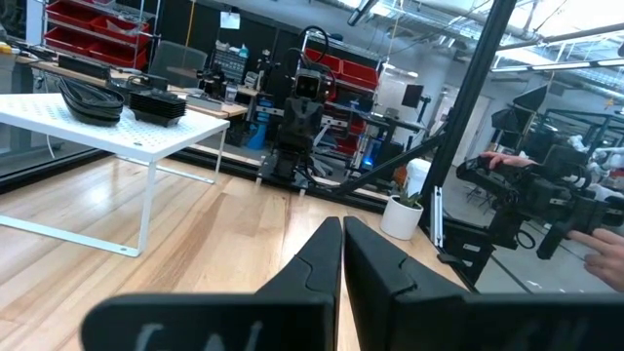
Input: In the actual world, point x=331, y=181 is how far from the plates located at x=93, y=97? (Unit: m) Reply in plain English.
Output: Just about 0.56 meters.
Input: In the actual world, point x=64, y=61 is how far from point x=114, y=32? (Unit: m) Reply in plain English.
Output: Just about 1.85 meters.
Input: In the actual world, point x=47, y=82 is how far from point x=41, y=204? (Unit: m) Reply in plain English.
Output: Just about 2.11 meters.
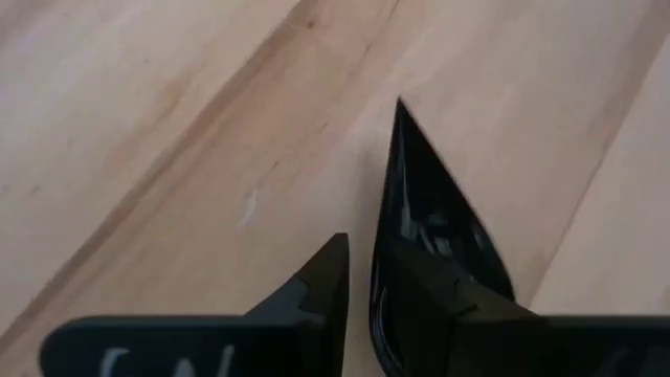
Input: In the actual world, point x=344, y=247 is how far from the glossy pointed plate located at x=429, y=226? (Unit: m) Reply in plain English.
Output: Just about 0.03 meters.
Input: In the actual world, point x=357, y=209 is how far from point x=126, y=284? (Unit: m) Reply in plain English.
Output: Just about 0.08 meters.
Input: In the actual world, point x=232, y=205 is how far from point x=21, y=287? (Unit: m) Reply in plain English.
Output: Just about 0.07 meters.
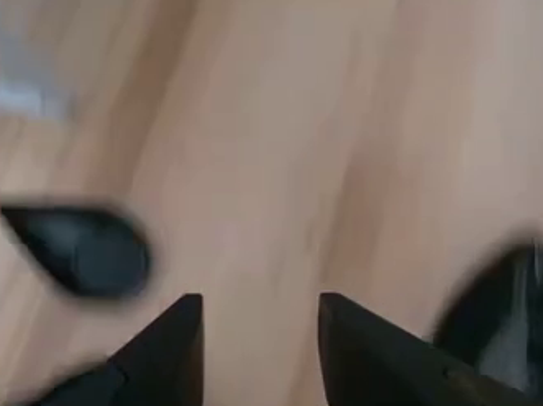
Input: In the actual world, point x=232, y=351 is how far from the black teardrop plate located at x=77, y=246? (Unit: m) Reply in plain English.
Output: Just about 0.09 meters.
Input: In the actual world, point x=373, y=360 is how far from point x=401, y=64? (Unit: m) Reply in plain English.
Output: Just about 0.22 meters.
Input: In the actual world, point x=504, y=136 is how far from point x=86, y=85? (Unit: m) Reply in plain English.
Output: Just about 0.23 meters.
